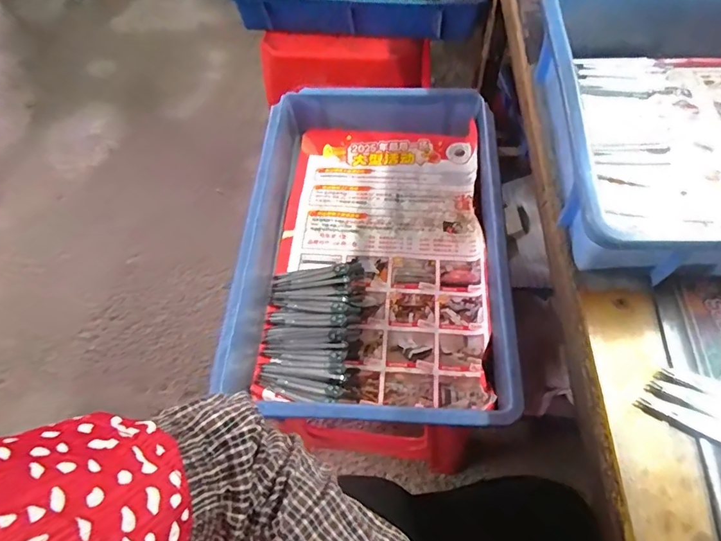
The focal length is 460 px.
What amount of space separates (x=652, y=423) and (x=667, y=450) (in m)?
0.019

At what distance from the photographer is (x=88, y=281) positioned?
1.141 metres

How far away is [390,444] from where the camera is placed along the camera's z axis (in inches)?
30.08

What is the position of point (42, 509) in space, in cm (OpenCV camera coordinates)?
(-12.4, 9.3, 18.2)

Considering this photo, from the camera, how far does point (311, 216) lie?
615 millimetres

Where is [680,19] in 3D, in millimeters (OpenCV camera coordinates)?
(327, -256, 468)

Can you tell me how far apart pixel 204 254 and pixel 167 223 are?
0.127 meters

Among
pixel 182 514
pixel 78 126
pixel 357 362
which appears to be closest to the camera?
pixel 182 514

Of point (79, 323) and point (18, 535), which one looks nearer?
point (18, 535)

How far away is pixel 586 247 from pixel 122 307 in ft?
3.511

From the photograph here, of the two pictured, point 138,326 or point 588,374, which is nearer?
point 588,374

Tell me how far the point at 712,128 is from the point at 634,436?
12.18 inches

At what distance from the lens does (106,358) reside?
106.5cm

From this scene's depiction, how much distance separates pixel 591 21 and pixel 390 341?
395mm

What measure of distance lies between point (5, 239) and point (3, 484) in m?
1.391

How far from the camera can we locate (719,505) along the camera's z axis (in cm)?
29.2

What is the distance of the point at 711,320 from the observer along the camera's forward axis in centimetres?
35.0

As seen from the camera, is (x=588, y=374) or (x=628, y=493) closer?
(x=628, y=493)

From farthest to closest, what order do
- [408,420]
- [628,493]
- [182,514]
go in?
[408,420]
[628,493]
[182,514]

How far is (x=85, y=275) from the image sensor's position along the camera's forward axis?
114.5 cm

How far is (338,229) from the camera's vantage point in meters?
0.607

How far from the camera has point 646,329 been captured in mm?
346

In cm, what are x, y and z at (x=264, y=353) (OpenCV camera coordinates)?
(-10.9, 9.3, 52.7)
